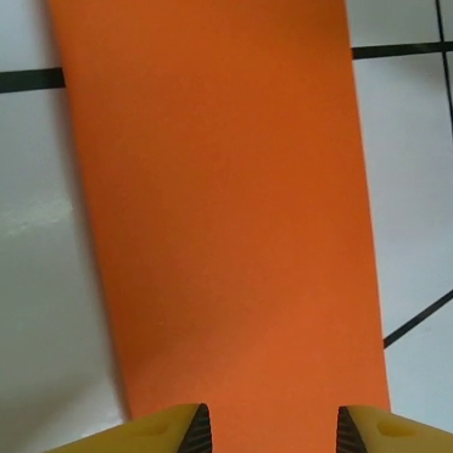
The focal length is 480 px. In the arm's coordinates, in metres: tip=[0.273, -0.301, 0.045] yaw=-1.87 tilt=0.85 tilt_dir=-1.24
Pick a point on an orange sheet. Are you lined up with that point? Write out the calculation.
Orange sheet: pixel (208, 71)
Spot straight below the gripper: (180, 389)
Offset right in the image ~ 0.007 m
Offset up in the image ~ 0.080 m
Image right, in the arm's axes = (cos(yaw), sin(yaw)) = (cos(-1.87), sin(-1.87)) = (-0.295, -0.956)
Image up, in the arm's axes = (-sin(yaw), cos(yaw)) = (0.956, -0.295)
Move = offset right * image right + offset up * image up = 0.007 * (-0.295, -0.956) + 0.080 * (0.956, -0.295) = (0.074, -0.030) m
New position = tip + move = (0.273, -0.301) + (0.074, -0.030) = (0.347, -0.331) m
Distance to move = sqrt(0.074**2 + (-0.030)**2) = 0.080 m
Lined up (within 0.02 m)? 0.080 >= 0.02, so no
